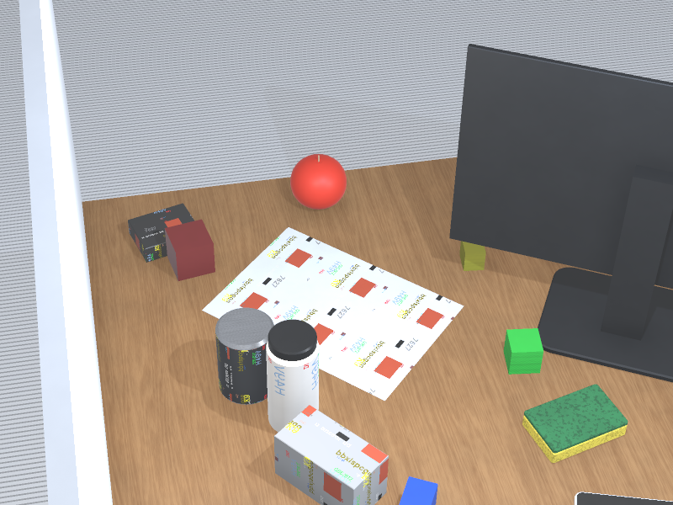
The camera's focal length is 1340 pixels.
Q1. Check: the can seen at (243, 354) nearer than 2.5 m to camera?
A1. yes

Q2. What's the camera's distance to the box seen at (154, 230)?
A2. 1.93 m

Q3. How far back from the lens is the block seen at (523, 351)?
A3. 1.74 m

